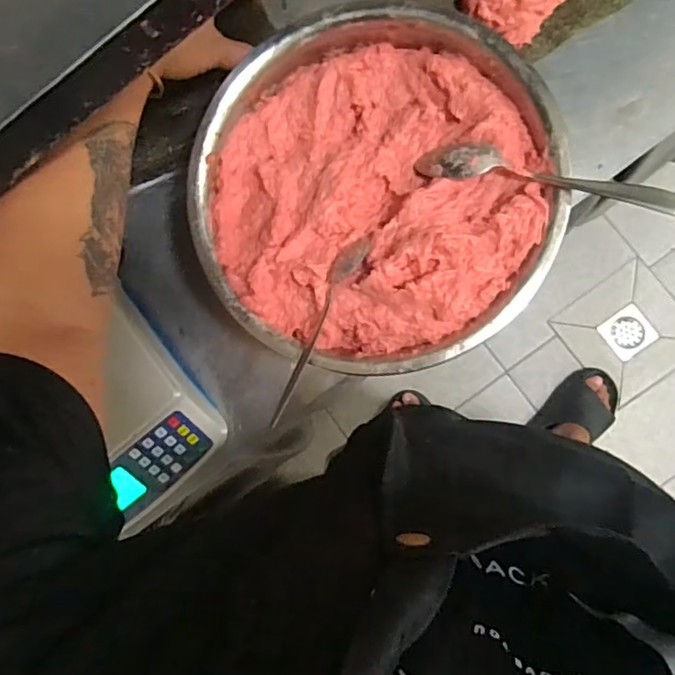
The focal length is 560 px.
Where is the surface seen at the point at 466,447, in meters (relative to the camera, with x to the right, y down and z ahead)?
(0.079, 0.067, 0.353)

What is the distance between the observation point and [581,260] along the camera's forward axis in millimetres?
1309

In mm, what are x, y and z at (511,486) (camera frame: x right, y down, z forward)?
(98, 84, 325)

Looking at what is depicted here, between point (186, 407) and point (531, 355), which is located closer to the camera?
point (186, 407)

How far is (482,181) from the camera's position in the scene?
445 mm

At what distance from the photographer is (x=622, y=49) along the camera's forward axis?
531 mm

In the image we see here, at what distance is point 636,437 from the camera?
1271 millimetres

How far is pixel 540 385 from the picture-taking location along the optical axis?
4.298ft

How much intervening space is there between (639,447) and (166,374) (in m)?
1.129

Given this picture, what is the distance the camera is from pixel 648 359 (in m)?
1.289

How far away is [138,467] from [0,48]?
370 mm

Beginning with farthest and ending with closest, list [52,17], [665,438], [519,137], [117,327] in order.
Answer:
[665,438] → [117,327] → [519,137] → [52,17]

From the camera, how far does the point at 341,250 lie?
443 millimetres

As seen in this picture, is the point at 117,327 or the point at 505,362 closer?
the point at 117,327

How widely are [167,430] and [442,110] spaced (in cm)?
37.2

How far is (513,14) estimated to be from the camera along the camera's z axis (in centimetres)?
52.0

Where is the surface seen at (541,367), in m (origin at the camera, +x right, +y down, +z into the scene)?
(0.467, 0.067, 1.314)

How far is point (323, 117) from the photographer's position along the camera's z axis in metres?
0.474

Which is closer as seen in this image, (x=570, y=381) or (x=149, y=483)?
(x=149, y=483)

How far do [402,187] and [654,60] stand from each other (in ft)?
0.910

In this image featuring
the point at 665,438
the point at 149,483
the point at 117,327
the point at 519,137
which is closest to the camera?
the point at 519,137

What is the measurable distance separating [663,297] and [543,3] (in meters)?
0.962

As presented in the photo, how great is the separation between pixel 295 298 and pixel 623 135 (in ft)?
1.140
